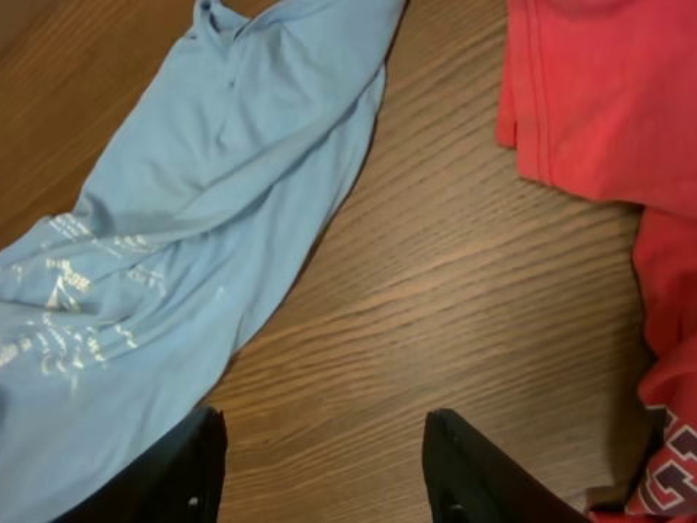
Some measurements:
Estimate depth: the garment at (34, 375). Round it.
That's 44 cm.

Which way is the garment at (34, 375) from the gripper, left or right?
Going by the photo, left.

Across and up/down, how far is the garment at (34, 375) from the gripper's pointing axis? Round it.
Move 27 cm left and 21 cm down.

